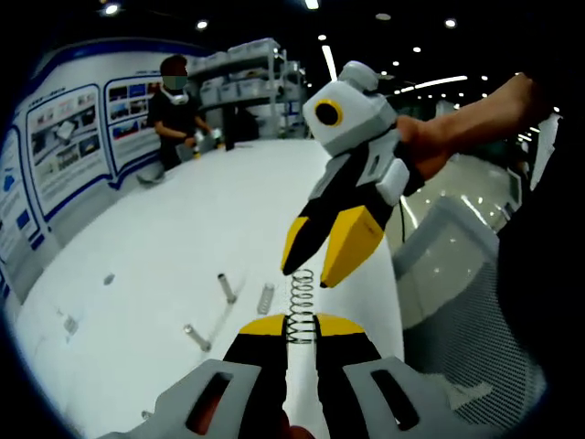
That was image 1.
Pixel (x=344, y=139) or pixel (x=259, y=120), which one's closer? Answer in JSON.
{"result": "pixel (x=344, y=139)"}

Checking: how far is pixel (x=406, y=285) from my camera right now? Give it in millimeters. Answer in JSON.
{"result_mm": 298}

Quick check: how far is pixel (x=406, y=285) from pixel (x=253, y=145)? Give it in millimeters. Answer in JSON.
{"result_mm": 1453}

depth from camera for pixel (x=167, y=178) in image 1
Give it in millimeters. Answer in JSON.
{"result_mm": 884}

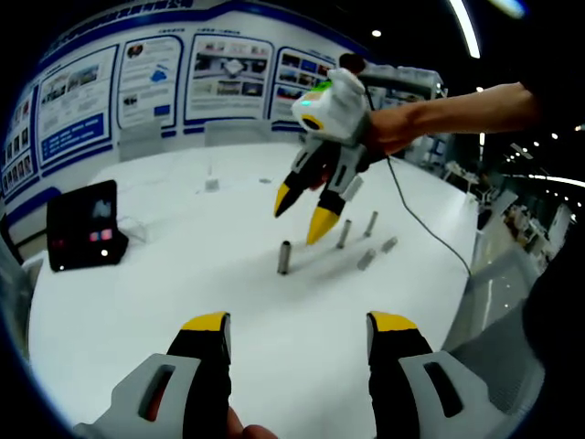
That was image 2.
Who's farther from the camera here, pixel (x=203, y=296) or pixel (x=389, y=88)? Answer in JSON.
{"result": "pixel (x=389, y=88)"}

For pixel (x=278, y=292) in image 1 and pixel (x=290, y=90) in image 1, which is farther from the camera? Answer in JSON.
{"result": "pixel (x=290, y=90) in image 1"}

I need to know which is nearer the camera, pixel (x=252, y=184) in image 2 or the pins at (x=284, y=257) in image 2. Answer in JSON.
{"result": "pins at (x=284, y=257) in image 2"}

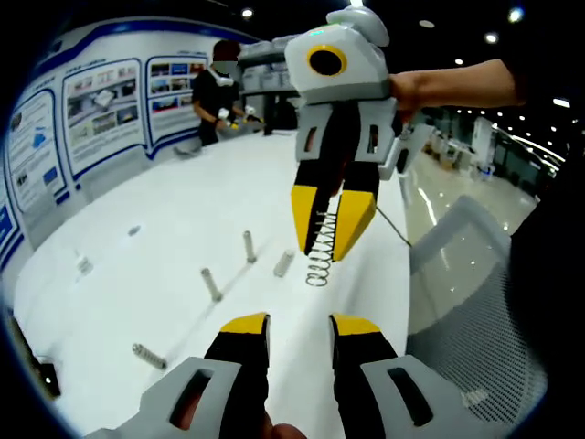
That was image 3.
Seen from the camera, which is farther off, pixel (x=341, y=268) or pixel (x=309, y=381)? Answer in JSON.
{"result": "pixel (x=341, y=268)"}

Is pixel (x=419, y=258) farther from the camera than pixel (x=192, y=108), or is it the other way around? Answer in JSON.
{"result": "pixel (x=192, y=108)"}

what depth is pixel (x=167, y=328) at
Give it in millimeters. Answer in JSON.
{"result_mm": 195}

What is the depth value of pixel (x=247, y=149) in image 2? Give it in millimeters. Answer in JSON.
{"result_mm": 936}

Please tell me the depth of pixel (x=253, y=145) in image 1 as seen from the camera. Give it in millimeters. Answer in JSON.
{"result_mm": 1432}

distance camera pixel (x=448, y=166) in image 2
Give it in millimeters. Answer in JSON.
{"result_mm": 3971}

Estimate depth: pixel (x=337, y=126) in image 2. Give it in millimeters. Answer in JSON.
{"result_mm": 180}

